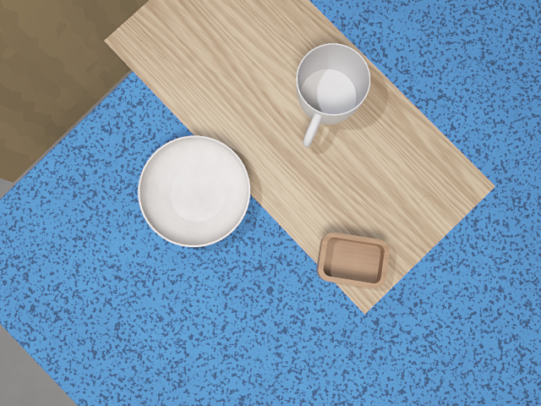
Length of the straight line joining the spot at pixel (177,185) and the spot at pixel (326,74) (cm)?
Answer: 24
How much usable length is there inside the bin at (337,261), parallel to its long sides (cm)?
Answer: 7
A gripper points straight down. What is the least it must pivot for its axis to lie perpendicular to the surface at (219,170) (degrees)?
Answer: 26
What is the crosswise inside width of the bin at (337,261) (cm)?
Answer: 5
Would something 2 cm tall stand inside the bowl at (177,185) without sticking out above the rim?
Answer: Yes
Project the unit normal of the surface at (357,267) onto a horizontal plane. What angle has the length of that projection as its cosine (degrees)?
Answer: 90
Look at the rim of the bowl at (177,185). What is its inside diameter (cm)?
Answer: 13
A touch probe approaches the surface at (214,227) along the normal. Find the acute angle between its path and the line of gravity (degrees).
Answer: 31
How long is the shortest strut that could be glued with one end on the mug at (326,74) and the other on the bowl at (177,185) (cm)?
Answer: 7
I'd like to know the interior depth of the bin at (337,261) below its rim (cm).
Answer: 3
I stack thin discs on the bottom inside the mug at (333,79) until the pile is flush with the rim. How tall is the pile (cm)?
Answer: 7
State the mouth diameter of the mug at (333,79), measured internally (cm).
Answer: 8
